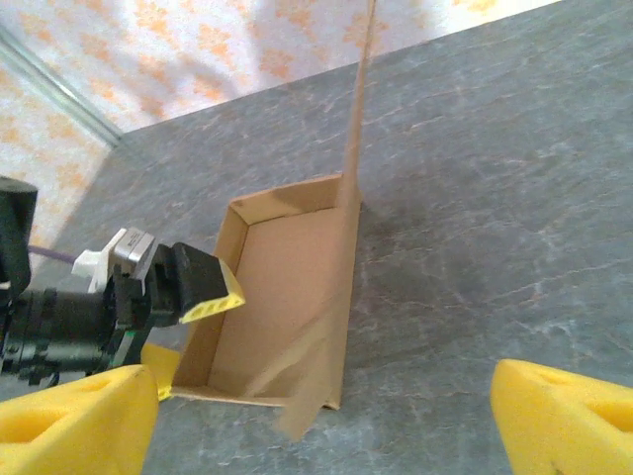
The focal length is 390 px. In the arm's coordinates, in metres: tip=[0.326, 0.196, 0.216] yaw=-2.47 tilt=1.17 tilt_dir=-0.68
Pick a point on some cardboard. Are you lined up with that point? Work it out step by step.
Cardboard: at (273, 351)
Going straight down, the gripper lands at: (473, 470)
Gap right in the image ~ -0.150 m
Gap up in the image ~ 0.101 m
Image right, in the arm's axes = (cos(yaw), sin(yaw)) = (cos(-2.47), sin(-2.47)) = (-0.783, -0.622)
Image up, in the arm's axes = (-sin(yaw), cos(yaw)) = (0.622, -0.783)
Move = gap right * image right + gap up * image up = -0.150 * (-0.783, -0.622) + 0.101 * (0.622, -0.783) = (0.180, 0.014) m
New position = tip + move = (0.326, 0.196) + (0.180, 0.014) = (0.506, 0.210) m
Length of the move = sqrt(0.180**2 + 0.014**2) = 0.181 m
Lined up (within 0.02 m)? 0.181 >= 0.02, so no
